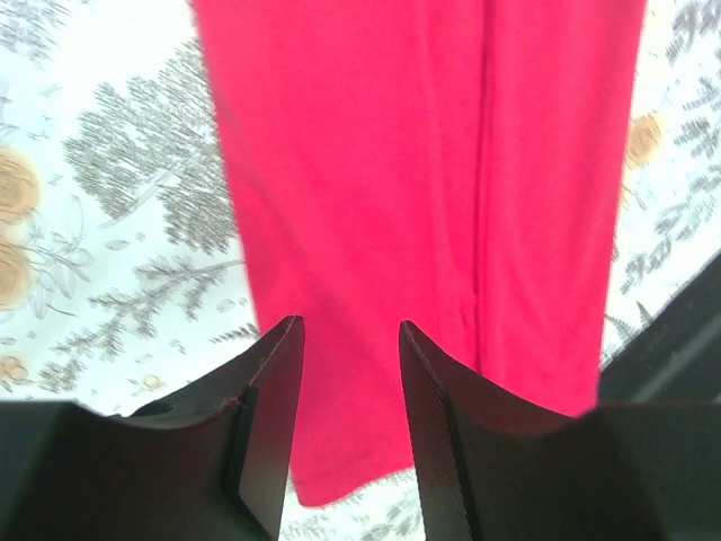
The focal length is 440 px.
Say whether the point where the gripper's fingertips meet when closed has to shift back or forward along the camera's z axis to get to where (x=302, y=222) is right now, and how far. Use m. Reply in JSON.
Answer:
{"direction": "forward", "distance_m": 0.073}

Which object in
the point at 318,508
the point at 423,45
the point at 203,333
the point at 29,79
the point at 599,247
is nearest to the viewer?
the point at 29,79

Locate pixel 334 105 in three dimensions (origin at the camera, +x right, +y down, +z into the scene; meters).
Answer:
(-0.008, -0.080, 0.208)

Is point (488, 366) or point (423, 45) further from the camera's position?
point (488, 366)

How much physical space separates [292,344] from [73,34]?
159mm

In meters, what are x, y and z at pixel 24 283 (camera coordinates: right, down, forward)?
(-0.153, 0.004, 0.204)

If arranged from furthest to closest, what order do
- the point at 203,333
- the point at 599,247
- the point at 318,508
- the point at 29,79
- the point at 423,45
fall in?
the point at 318,508 > the point at 599,247 > the point at 203,333 > the point at 423,45 > the point at 29,79

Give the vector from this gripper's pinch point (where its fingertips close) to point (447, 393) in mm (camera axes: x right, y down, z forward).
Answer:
(20, 5, -66)

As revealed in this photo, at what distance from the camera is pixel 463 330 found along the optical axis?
0.877ft

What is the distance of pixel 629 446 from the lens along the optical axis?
3.2 centimetres

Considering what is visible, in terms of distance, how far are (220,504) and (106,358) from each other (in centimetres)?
19.4

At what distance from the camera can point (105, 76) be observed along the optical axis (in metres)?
0.18

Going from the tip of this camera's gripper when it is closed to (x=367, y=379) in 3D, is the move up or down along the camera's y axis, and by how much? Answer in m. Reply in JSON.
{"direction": "down", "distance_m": 0.044}

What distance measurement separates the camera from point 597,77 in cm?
23.4

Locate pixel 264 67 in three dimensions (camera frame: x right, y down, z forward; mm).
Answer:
(-39, -92, 194)

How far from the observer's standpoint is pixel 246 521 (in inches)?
3.04

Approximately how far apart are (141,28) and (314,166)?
0.09 m

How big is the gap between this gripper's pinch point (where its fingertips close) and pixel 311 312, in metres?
0.09

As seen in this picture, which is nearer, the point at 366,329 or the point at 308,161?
the point at 308,161

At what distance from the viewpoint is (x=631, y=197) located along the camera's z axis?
27.0cm

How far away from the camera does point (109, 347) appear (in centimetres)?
22.5

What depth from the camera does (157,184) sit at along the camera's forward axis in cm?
20.3

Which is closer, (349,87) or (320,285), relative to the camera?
(349,87)

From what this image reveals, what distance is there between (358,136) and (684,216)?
0.23 m

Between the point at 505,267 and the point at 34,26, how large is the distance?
24.9 cm

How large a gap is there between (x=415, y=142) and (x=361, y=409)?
157 millimetres

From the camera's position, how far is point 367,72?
20.6 cm
